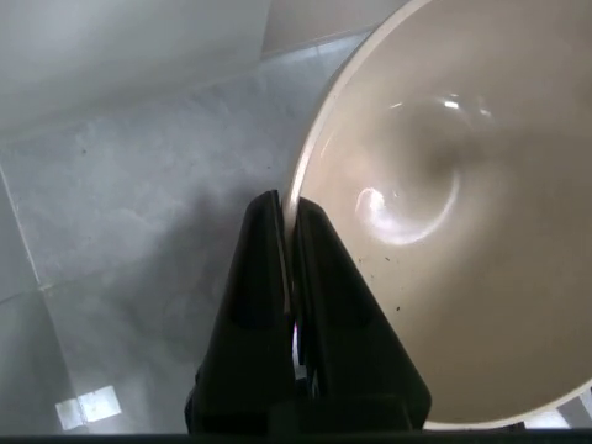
The camera sees the surface at (80,252) at a depth of 61 cm.
Relative to the camera, the surface at (168,267) sits at a depth of 64 cm.
The surface at (432,291) is at a depth of 16 cm.
Of the pair the surface at (43,363) and the surface at (30,47), the one farther out is the surface at (43,363).
Of the surface at (341,132) and the surface at (331,347), the one nearer the lens is the surface at (331,347).
The straight-line distance between the surface at (432,291) and the surface at (168,267) is 55 cm.
Measured in 3D, the distance from the surface at (341,132) to the surface at (30,47) is 26 cm.
